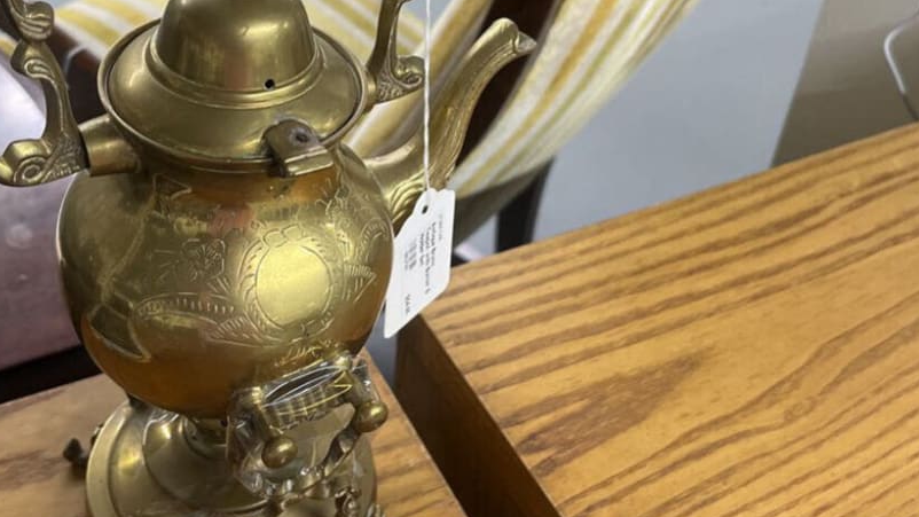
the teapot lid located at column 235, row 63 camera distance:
20.1 inches
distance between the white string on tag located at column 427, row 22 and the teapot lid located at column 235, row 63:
3.3 inches
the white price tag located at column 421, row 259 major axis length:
2.1 inches
